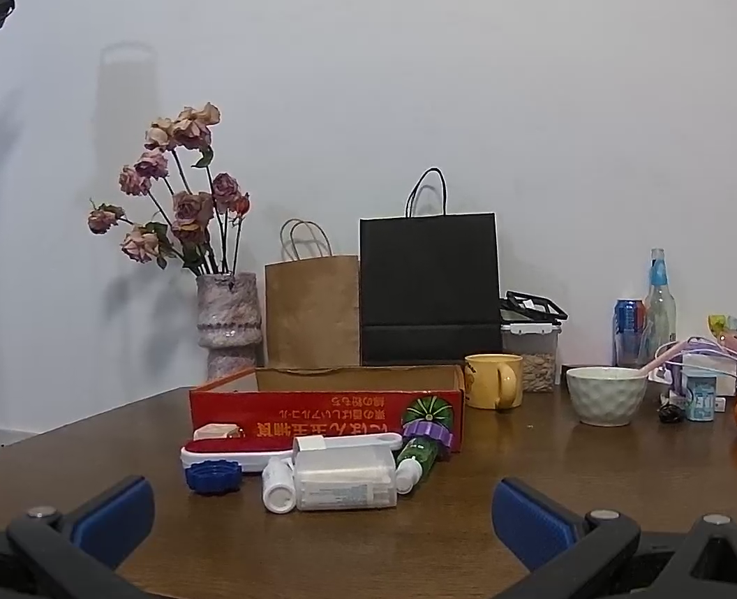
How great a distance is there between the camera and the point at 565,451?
0.537 metres

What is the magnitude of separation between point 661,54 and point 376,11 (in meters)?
0.645

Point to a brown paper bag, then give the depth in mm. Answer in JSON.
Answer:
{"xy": [313, 308], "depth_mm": 1016}

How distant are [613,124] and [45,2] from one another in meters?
1.661

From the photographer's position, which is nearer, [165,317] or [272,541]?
[272,541]

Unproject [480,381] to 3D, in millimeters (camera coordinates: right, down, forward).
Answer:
(175, 124, 788)

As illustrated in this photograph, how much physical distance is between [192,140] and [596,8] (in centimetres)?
91.2

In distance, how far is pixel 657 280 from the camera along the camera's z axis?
915 mm

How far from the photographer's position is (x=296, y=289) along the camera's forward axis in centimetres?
103.6

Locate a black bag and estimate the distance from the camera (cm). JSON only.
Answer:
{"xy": [428, 287], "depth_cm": 93.1}

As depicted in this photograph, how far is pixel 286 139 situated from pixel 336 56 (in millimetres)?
224

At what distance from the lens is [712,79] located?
0.910m

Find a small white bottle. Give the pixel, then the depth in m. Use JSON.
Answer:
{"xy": [279, 484], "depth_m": 0.399}

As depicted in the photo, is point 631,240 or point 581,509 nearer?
point 581,509

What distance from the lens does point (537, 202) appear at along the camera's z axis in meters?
0.997

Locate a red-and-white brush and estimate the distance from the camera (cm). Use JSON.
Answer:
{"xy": [226, 454], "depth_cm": 48.9}

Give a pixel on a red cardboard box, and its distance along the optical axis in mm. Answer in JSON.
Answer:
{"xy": [324, 410], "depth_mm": 575}

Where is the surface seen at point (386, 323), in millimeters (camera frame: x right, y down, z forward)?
(34, 43, 944)

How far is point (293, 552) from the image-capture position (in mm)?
326

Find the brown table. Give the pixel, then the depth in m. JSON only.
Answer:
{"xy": [615, 477], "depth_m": 0.437}

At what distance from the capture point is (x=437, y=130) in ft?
3.386

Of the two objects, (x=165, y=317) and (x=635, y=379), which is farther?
(x=165, y=317)

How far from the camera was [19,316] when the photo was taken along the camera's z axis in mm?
1238
